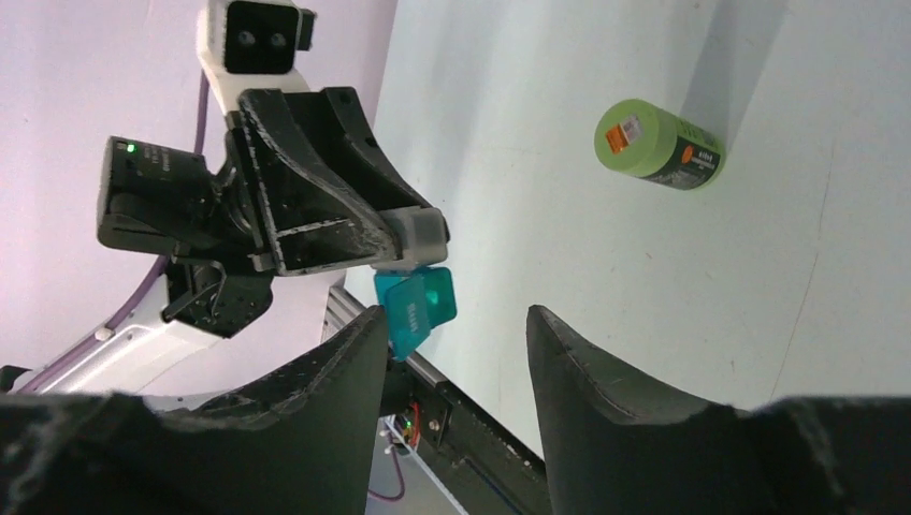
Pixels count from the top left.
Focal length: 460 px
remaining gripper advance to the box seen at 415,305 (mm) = 32
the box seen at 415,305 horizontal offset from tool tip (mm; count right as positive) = -19
